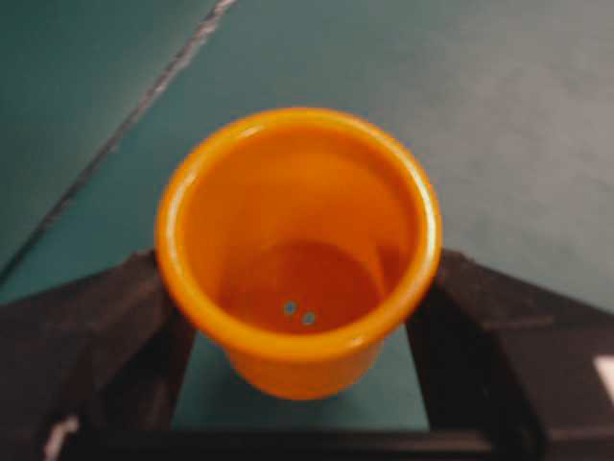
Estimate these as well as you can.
Calculate the distance from the cup at (296, 240) to the spot at pixel (263, 340).
1: 0.057 metres
2: 0.020 metres
3: 0.034 metres
4: 0.012 metres
1
What is the direct line distance between the spot at pixel (607, 59) and the spot at pixel (42, 238)?
1: 0.117 metres
2: 0.210 metres
3: 0.036 metres
4: 0.065 metres
2
Distance from camera to the spot at pixel (42, 238) minus distance to the cup at (296, 240): what is it?
1: 0.021 metres
2: 0.045 metres
2
Find how much deeper the spot at pixel (607, 59) is than the spot at pixel (295, 290) in this image.
1: 0.117 metres
2: 0.032 metres
3: 0.061 metres
4: 0.223 metres
3
the depth at the spot at pixel (263, 340)?
1: 0.102 metres
2: 0.219 metres
3: 0.321 metres
4: 0.150 metres
1
how far between the spot at pixel (243, 198) and the spot at pixel (74, 60)
1: 0.246 metres
2: 0.146 metres
2
The spot at pixel (295, 290) from the spot at pixel (352, 133), distance?
1: 0.102 metres
2: 0.027 metres
3: 0.052 metres
3
